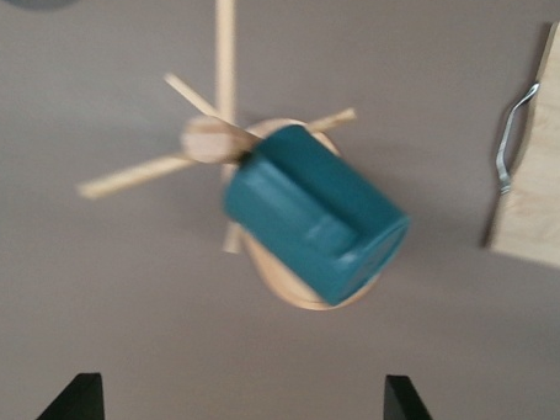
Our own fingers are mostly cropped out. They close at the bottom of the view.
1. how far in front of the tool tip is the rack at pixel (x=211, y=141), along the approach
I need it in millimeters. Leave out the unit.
87
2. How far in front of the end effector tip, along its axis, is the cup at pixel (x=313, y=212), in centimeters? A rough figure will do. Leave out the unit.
10
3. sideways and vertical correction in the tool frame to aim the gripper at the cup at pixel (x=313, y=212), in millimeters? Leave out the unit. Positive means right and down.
+32, -60
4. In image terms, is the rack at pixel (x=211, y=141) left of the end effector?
yes
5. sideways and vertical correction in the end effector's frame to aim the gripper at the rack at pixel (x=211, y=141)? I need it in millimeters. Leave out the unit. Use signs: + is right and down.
-21, -97
